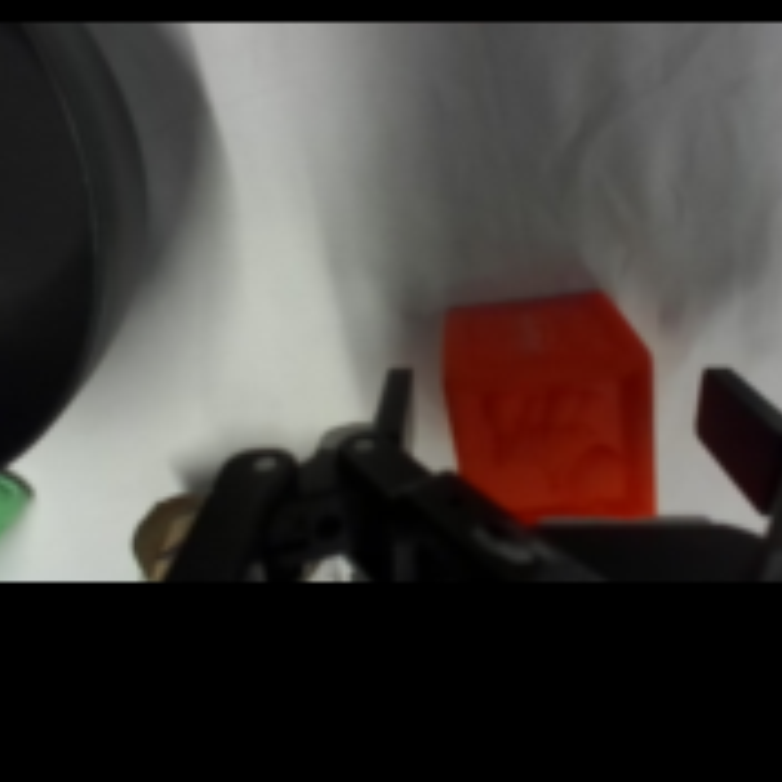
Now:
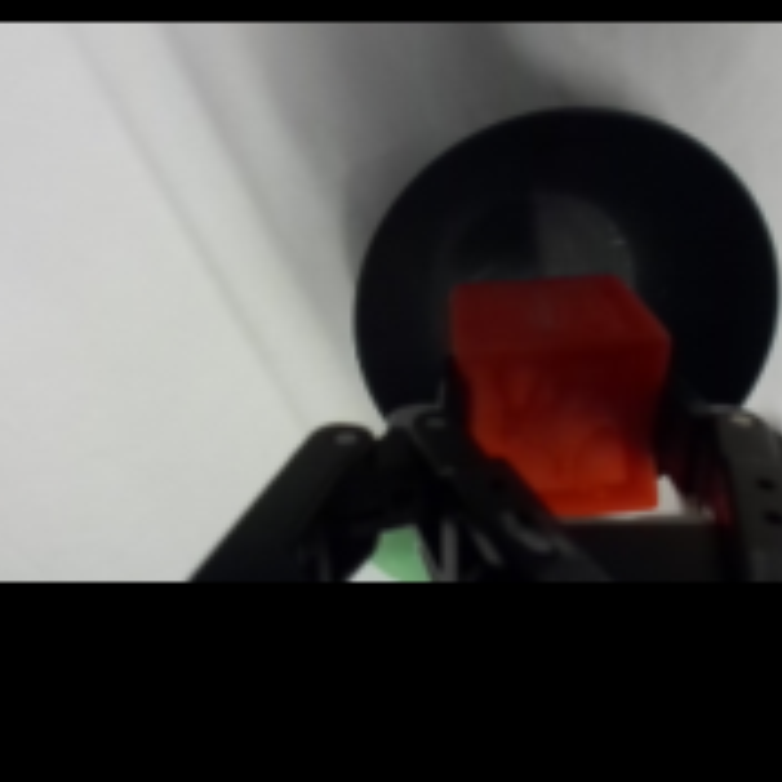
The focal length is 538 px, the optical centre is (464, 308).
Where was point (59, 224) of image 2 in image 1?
out of view
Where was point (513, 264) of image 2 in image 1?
out of view
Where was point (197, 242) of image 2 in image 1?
out of view
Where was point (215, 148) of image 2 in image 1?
out of view
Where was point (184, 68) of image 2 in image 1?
out of view
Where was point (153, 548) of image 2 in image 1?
out of view
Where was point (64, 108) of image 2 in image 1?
out of view
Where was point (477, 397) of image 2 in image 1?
moved
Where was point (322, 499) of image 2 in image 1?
on the gripper
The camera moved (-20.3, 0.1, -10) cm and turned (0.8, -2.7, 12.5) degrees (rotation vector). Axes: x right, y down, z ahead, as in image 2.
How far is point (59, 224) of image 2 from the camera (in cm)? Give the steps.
Match in image 1: out of view, so can't triangulate
Estimated depth: about 26.9 cm
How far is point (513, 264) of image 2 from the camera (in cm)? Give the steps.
Match in image 1: out of view, so can't triangulate
Estimated depth: about 27.7 cm
